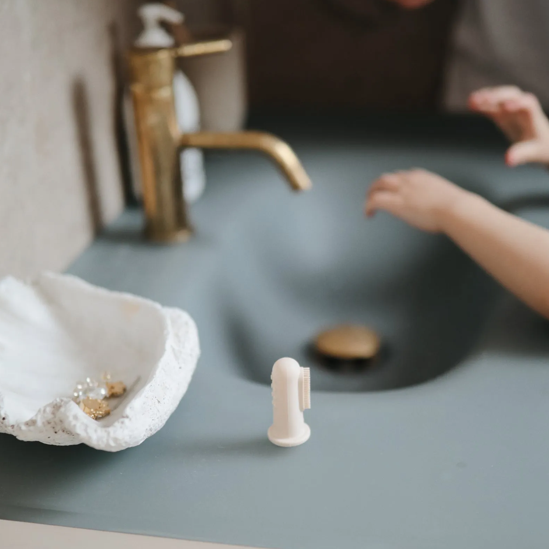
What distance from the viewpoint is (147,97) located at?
2.52ft

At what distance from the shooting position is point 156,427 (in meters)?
0.49

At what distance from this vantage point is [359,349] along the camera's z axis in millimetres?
856

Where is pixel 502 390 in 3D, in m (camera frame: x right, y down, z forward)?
(0.19, 0.10, 0.58)

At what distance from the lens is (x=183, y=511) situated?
461mm

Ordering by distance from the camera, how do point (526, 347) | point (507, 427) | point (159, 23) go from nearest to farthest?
point (507, 427) → point (526, 347) → point (159, 23)

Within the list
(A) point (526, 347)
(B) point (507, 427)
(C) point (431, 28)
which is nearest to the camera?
(B) point (507, 427)

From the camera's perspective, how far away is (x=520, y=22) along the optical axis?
1079 millimetres

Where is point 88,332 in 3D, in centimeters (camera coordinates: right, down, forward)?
(-16, 5, 61)

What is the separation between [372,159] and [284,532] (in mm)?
701

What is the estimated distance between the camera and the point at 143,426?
471 millimetres

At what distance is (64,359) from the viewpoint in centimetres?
59

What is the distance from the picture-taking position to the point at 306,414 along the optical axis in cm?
55

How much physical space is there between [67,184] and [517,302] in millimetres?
498

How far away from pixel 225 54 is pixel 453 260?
0.44 m

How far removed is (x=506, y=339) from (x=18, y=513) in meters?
0.44

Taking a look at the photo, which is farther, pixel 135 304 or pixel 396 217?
pixel 396 217

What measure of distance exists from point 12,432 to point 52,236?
31 cm

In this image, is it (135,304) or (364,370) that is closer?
(135,304)

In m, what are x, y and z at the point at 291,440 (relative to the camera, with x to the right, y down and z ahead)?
(0.01, 0.12, 0.51)

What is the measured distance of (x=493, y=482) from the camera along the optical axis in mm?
479

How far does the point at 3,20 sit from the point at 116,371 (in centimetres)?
34

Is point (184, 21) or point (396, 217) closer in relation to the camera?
point (396, 217)
